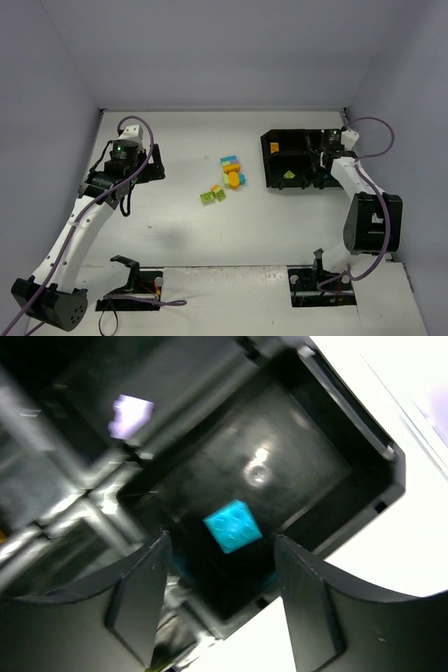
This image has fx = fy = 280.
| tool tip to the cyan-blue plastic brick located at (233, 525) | 7 cm |
